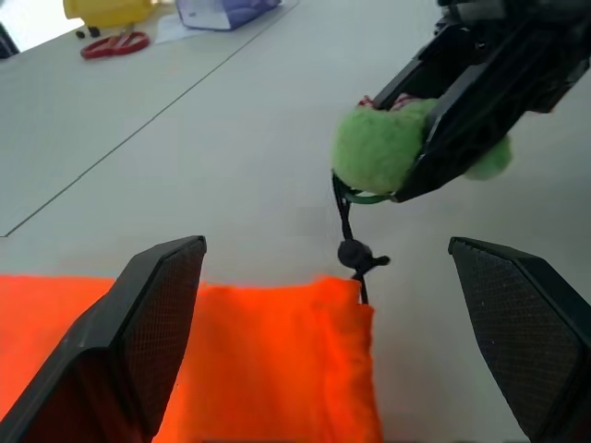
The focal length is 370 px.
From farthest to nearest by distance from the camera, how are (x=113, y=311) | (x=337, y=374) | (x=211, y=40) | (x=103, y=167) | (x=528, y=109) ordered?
(x=211, y=40) > (x=103, y=167) > (x=528, y=109) > (x=337, y=374) > (x=113, y=311)

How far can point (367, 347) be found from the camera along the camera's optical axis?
0.347ft

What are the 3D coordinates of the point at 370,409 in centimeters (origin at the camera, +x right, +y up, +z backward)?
(2.1, -5.0, -9.8)

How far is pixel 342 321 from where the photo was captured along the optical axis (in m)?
0.108

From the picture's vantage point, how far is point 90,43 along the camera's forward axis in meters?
0.503

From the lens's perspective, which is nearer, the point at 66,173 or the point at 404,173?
the point at 404,173

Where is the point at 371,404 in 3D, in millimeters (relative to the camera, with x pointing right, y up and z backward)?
(22, -49, -99)

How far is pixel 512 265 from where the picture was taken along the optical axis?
0.246ft

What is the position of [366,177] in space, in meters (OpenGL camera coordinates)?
(0.023, 0.015, -0.116)

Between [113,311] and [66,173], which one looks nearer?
[113,311]

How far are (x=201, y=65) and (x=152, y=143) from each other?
157mm

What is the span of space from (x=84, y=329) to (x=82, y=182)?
0.229 m

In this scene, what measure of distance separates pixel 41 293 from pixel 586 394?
0.590 ft

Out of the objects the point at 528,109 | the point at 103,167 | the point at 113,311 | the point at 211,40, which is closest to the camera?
the point at 113,311

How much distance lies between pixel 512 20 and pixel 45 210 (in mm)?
269

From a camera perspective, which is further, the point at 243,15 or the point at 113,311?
the point at 243,15

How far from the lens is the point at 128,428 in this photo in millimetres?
64

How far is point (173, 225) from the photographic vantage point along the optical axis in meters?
0.201

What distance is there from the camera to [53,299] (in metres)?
0.150

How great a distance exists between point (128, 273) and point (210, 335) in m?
0.058

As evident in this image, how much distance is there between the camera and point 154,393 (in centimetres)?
6.9

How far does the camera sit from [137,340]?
2.47 inches

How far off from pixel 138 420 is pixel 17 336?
101mm
